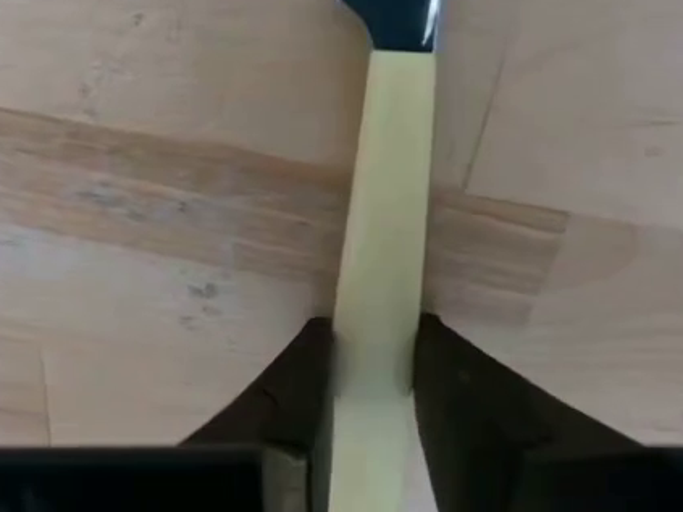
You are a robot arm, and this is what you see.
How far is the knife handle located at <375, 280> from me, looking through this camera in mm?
92 millimeters
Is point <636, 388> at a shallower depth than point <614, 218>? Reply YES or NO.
NO
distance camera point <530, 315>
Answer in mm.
108 millimeters
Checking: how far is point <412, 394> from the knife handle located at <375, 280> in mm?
25 millimeters
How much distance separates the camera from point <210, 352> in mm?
114 millimeters
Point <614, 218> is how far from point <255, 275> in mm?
68 millimeters
